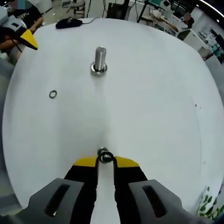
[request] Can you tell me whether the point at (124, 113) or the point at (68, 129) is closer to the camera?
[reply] Closer: the point at (68, 129)
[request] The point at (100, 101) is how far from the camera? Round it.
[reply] 19 cm, roughly.
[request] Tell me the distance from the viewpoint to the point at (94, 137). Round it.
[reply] Estimated at 17 cm.
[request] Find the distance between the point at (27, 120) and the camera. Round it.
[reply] Its depth is about 15 cm.
